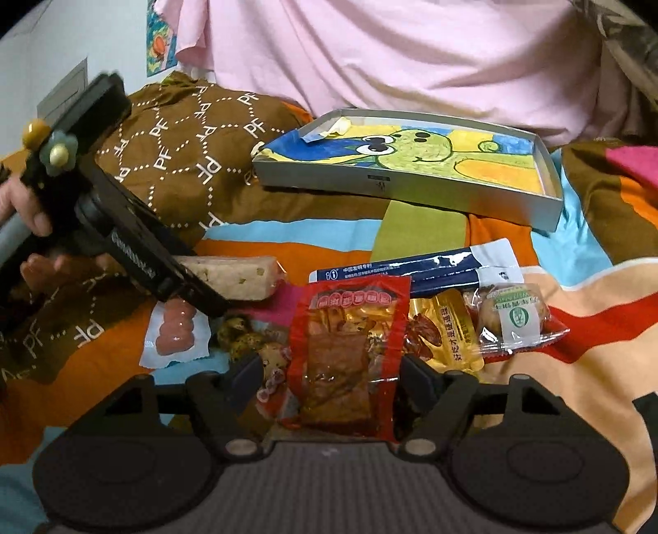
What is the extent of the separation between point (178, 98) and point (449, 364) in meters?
0.537

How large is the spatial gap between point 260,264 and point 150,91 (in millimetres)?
475

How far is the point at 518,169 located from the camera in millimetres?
325

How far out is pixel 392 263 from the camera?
0.784 feet

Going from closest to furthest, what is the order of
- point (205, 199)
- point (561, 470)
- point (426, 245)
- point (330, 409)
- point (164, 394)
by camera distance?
1. point (561, 470)
2. point (164, 394)
3. point (330, 409)
4. point (426, 245)
5. point (205, 199)

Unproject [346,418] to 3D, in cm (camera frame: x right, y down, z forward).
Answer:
(0.7, 6.4, 13.7)

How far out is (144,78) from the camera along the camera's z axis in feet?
2.109

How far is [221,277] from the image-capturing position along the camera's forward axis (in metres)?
0.214

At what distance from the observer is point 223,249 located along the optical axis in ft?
0.982

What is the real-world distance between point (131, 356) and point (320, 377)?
0.167 meters

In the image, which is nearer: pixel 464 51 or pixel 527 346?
pixel 527 346

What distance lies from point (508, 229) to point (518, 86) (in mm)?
326

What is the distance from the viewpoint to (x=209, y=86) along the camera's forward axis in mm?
414

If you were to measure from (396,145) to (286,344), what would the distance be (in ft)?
1.121

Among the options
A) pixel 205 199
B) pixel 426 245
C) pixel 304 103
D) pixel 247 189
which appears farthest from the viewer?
pixel 304 103

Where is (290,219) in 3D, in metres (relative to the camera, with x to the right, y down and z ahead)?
(-0.044, -0.071, 0.323)

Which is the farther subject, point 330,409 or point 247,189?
point 247,189

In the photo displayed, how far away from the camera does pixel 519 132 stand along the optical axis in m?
0.360

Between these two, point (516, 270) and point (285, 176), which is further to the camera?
point (285, 176)

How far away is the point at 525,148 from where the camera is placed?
1.179ft

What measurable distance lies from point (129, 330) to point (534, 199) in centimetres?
37.5

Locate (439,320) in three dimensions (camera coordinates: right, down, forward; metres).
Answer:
(0.074, 0.024, 0.200)

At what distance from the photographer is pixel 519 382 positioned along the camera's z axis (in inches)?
3.07
